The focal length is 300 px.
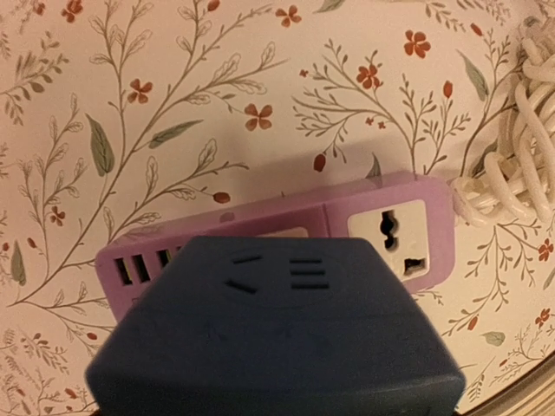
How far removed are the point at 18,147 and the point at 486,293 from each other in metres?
0.311

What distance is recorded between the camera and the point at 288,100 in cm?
13.3

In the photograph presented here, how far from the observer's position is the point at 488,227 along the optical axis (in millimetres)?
145

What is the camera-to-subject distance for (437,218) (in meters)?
0.110

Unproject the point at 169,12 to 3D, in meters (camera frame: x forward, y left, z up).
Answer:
(0.125, 0.054, 0.099)

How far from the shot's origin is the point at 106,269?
11.3cm

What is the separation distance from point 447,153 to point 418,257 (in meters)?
0.064

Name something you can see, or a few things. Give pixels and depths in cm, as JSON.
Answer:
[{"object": "blue plug", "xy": [277, 347], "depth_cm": 4.1}]

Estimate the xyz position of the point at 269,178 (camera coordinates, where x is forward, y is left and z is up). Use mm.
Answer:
(139, 3, 12)

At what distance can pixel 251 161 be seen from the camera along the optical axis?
138mm

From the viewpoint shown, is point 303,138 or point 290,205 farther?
point 303,138

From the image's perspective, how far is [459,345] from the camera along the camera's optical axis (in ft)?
0.517

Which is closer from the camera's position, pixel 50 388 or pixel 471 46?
pixel 471 46

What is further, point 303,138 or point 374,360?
point 303,138

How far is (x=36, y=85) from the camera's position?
0.421 feet

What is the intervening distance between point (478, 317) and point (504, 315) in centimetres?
2.7

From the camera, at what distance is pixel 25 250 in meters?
0.144

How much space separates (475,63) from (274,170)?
132mm
